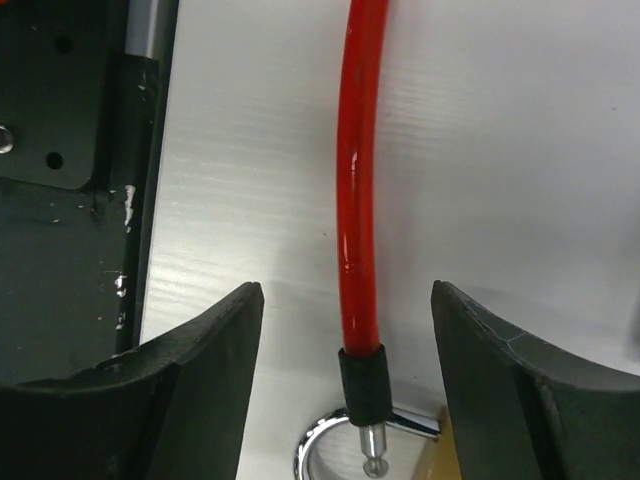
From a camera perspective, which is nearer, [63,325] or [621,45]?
[621,45]

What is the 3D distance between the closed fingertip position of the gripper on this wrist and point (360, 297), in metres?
0.005

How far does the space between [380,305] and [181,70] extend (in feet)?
0.373

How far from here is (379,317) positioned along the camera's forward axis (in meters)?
0.165

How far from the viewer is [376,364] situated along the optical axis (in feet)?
0.482

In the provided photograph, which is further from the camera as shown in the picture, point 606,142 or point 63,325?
point 63,325

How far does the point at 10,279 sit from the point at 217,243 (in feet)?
0.274

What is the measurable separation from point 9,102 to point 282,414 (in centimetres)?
15.3

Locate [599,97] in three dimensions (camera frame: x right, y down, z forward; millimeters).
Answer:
(98, -50, 144)

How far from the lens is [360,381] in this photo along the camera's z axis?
0.148m

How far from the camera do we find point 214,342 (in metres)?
0.098

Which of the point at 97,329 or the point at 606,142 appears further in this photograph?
the point at 97,329

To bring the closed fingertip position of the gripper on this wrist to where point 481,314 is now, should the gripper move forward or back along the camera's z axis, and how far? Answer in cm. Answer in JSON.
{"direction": "back", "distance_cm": 4.2}

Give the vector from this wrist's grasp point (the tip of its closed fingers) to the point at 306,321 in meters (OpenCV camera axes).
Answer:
(-0.015, 0.014, 0.020)

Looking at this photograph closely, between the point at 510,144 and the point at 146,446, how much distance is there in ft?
0.466

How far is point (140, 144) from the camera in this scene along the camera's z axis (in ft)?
0.541

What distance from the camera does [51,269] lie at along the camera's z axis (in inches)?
6.90

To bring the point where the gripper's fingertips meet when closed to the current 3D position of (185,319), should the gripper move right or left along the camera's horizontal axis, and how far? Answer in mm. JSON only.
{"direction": "left", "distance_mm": 62}

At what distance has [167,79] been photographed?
0.162 metres

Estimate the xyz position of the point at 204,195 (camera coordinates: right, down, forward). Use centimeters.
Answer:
(-4.3, -1.7, 16.6)

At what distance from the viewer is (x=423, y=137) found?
0.154 metres

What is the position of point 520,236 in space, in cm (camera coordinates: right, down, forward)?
(7.4, -0.1, 15.4)

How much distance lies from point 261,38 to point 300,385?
0.132m

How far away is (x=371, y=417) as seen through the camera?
0.493 ft

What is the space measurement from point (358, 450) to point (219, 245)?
100 millimetres
